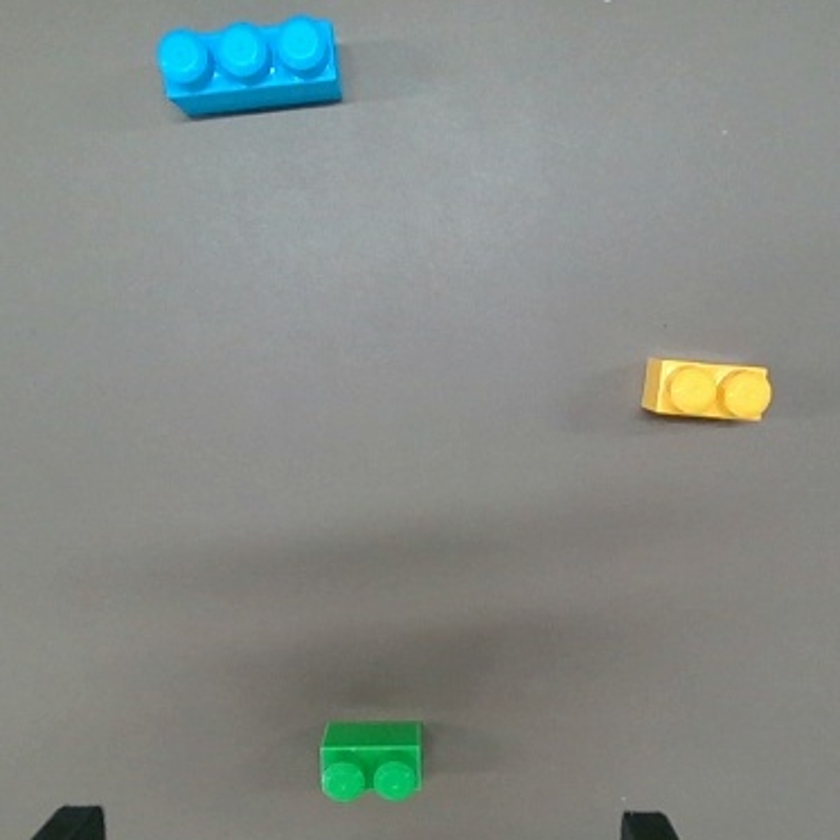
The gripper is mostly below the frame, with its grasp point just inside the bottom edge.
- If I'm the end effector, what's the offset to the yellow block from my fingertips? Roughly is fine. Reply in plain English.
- Along the gripper's own axes, the yellow block is offset from the fingertips by 174 mm to the right, 95 mm up and 337 mm forward.
